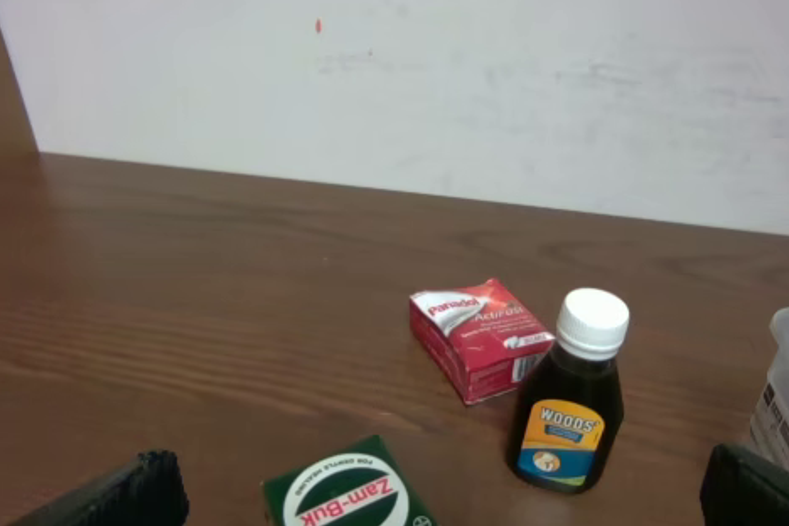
1. Suppose you drive the end effector forward by 330 mm. Would you still come up short of the red-and-white packet @ (481, 332)? Answer yes or no.
No
2. Suppose you drive the end effector forward by 68 mm. Would you still come up short of the green box @ (343, 504)? Answer yes or no.
Yes
3. what sideways move puts the gripper in line with the red-and-white packet @ (481, 332)? (Unit: mm) Number only. Positive means right.
32
4. L/R offset to the green box @ (343, 504) from the tips? (Unit: mm) Number only. Positive means right.
-39
5. in gripper frame, up/down to the green box @ (343, 504)? (Unit: mm) Number only. Positive means up.
-127
